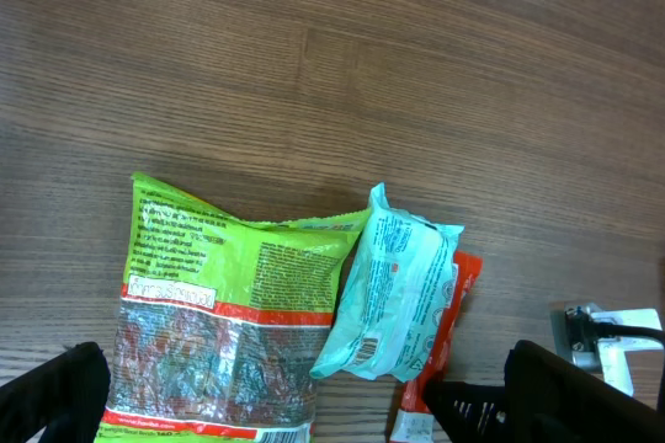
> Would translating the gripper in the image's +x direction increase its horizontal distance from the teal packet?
No.
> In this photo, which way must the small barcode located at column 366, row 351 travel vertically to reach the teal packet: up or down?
Up.
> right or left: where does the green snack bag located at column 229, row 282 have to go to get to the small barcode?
Right.
